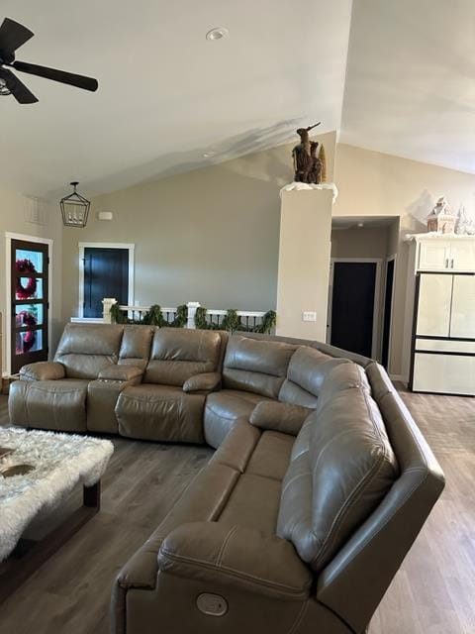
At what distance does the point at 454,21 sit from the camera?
3254 mm

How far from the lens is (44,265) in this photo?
684 cm

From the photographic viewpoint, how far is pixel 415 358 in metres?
6.10

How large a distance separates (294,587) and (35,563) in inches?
58.8

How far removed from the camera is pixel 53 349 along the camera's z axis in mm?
7152

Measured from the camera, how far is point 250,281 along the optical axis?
23.1 ft

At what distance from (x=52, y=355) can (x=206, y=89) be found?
16.1ft

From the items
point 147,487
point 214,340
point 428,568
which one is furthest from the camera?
point 214,340

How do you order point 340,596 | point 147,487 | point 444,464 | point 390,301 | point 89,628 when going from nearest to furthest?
point 340,596 < point 89,628 < point 147,487 < point 444,464 < point 390,301

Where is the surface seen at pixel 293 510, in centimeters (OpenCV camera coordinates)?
(21, 74, 161)

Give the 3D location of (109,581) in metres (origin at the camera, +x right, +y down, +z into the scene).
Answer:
(-0.63, 1.29, 2.05)

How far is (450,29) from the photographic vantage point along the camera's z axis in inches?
132

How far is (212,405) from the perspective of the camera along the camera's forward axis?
144 inches

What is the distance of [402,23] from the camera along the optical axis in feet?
11.3

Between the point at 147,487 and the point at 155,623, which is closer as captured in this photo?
the point at 155,623

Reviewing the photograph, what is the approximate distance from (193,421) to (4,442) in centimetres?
156

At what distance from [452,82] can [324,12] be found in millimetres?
1498

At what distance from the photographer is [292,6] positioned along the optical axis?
350cm

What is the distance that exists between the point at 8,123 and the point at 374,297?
6.30 metres

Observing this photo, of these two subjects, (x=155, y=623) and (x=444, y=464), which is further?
(x=444, y=464)

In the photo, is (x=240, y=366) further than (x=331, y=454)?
Yes

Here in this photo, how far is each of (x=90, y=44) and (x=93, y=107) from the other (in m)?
1.03

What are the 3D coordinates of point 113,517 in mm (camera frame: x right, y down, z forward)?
(-772, 1245, 2609)
